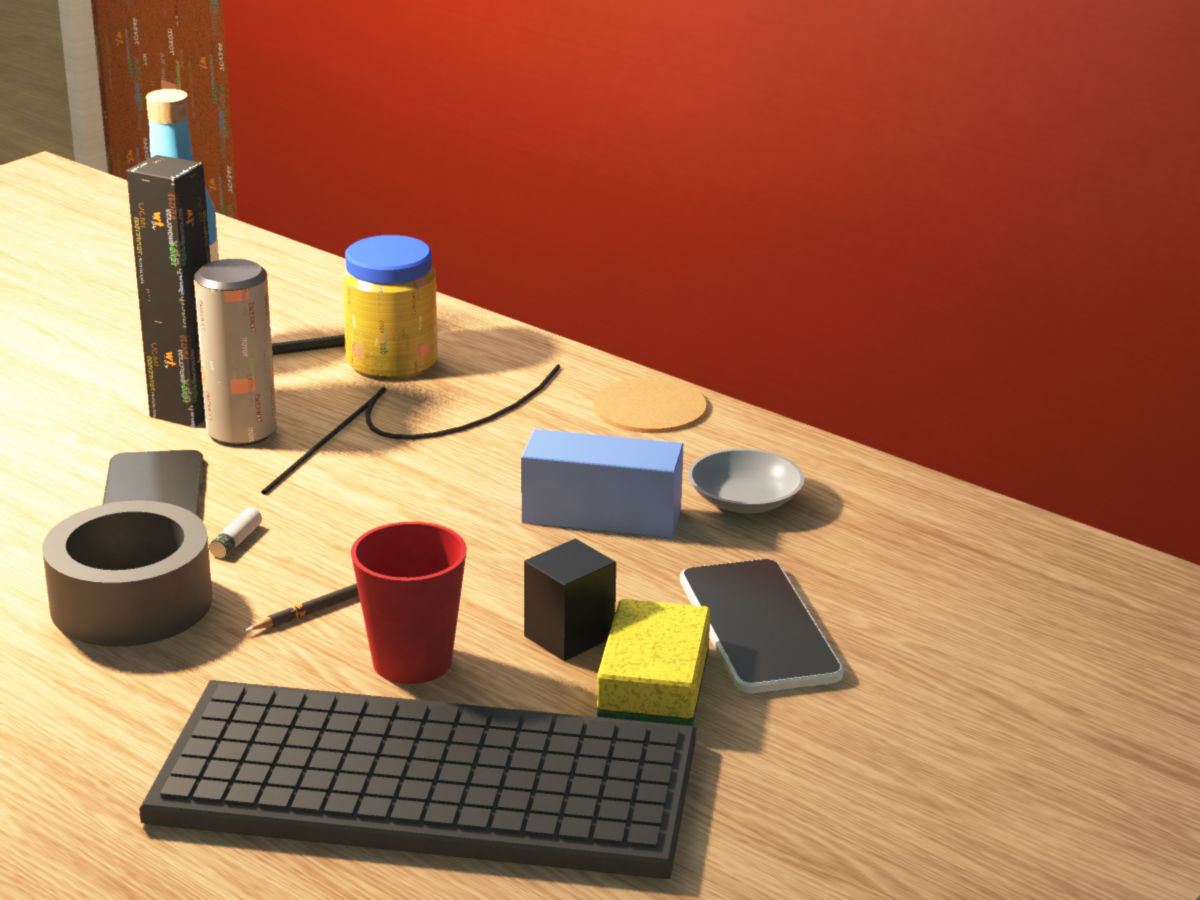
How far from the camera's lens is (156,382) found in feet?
5.378

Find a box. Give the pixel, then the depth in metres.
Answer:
[170,281], 1.590 metres

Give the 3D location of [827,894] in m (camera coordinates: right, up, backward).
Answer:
(0.124, -0.242, -1.168)

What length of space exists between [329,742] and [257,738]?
0.140ft

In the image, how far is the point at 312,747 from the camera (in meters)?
1.253

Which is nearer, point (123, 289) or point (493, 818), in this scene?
point (493, 818)

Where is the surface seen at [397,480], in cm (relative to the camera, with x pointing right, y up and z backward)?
(-14.8, -2.2, -157.5)

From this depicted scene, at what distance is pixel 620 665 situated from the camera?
4.282 feet

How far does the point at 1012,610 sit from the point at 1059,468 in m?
0.441

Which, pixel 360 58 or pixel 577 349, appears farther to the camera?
pixel 360 58

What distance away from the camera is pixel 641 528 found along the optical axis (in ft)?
4.940

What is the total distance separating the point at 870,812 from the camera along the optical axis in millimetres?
1233

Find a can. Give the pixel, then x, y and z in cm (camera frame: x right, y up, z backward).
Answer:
(236, 351), at (-26.7, 7.2, -157.8)

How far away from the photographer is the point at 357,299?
169.2 cm

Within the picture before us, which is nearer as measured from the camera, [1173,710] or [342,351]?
[1173,710]

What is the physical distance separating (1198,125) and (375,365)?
2.187 ft

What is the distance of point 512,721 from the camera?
127.8cm

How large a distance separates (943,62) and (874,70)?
0.225 feet

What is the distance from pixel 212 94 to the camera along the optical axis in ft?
11.042
